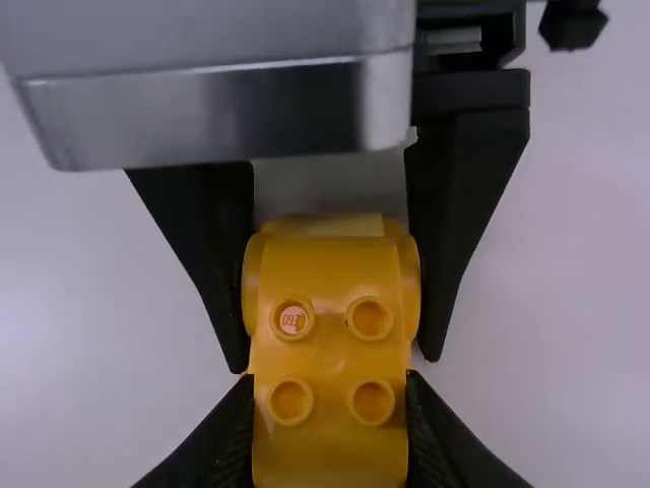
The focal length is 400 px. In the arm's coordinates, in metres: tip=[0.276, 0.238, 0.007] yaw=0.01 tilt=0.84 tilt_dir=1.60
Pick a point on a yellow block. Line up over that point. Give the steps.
Yellow block: at (330, 294)
Spot straight below the gripper: (329, 394)
Offset right in the image: about 0.001 m
Offset up in the image: about 0.021 m
Image right, in the arm's axes = (cos(yaw), sin(yaw)) = (cos(0.01), sin(0.01)) = (1.000, 0.010)
Image up, in the arm's axes = (-sin(yaw), cos(yaw)) = (-0.010, 1.000)
Move = offset right * image right + offset up * image up = 0.001 * (1.000, 0.010) + 0.021 * (-0.010, 1.000) = (0.001, 0.021) m
Target = tip + move = (0.276, 0.238) + (0.001, 0.021) = (0.277, 0.259) m
Distance to move = sqrt(0.001^2 + 0.021^2) = 0.021 m
Lined up before the move (within 0.02 m)? 0.021 >= 0.02, so no
